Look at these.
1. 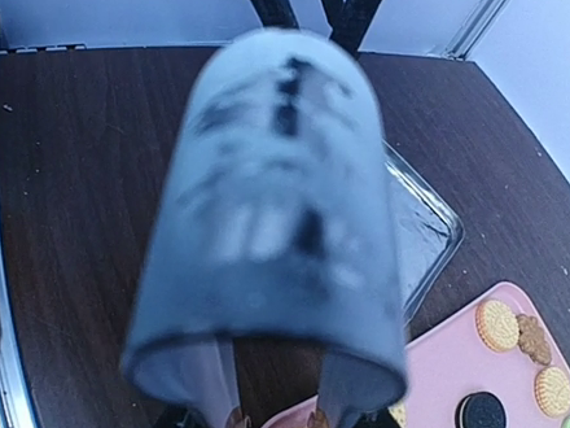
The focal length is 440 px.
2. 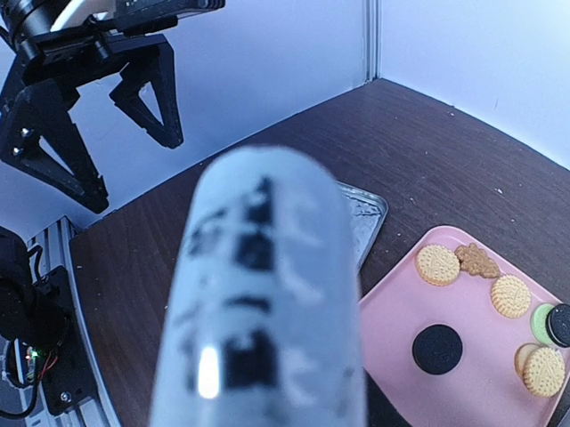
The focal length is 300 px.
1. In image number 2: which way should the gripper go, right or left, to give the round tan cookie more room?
Left.
